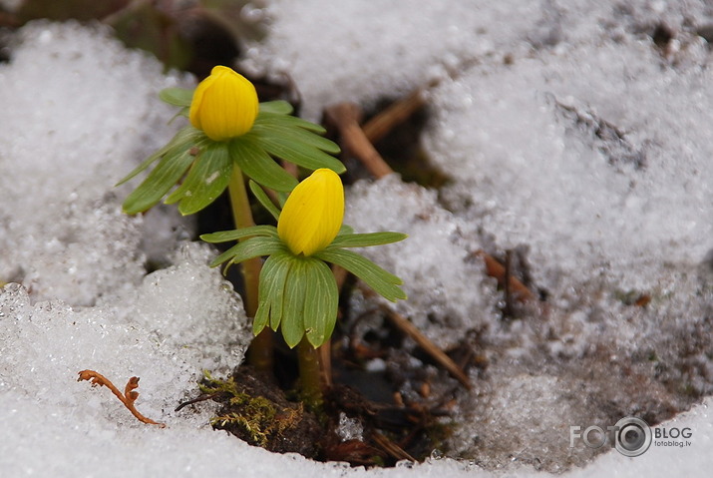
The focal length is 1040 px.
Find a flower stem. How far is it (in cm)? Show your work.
Pixel: (250, 272)
Edge pixels: (234, 167), (266, 372)
Size in the image = √((266 − 234)² + (372 − 167)²) = 207 px
Real size ≈ 4.8 cm
Distance = focal length × real size ÷ size in the image = 1040 × 4.8 ÷ 207 = 24.1 cm
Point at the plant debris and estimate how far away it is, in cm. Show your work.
Pixel: (122, 397)
Edge pixels: (82, 370), (165, 424)
Size in the image = √((165 − 82)² + (424 − 370)²) = 99 px
Real size ≈ 2.0 cm
Distance = focal length × real size ÷ size in the image = 1040 × 2.0 ÷ 99 = 21.0 cm
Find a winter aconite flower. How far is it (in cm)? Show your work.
Pixel: (227, 146)
Edge pixels: (120, 182), (323, 128)
Size in the image = √((323 − 120)² + (182 − 128)²) = 210 px
Real size ≈ 4.6 cm
Distance = focal length × real size ÷ size in the image = 1040 × 4.6 ÷ 210 = 22.8 cm
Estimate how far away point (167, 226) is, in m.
0.269
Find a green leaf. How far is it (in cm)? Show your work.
Pixel: (297, 153)
Edge pixels: (249, 134), (346, 170)
Size in the image = √((346 − 249)² + (170 − 134)²) = 103 px
Real size ≈ 2.3 cm
Distance = focal length × real size ÷ size in the image = 1040 × 2.3 ÷ 103 = 23.2 cm
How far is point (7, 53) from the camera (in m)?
0.299
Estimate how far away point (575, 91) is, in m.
0.290
